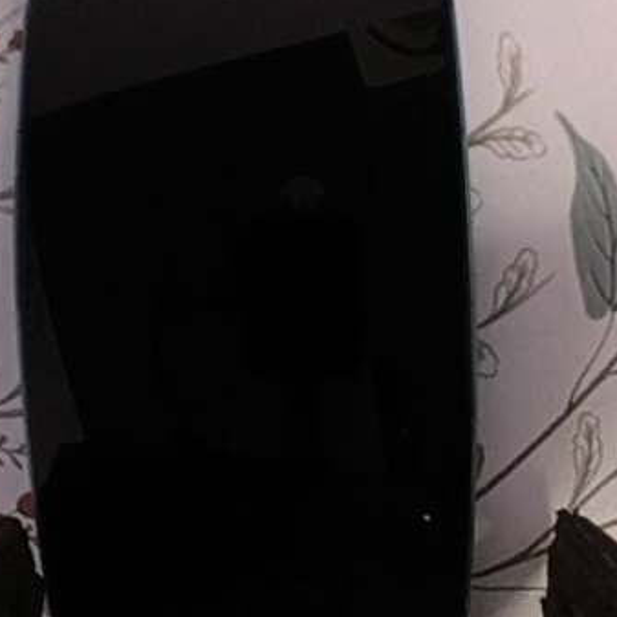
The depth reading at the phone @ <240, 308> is four inches.
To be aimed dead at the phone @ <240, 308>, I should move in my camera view up.
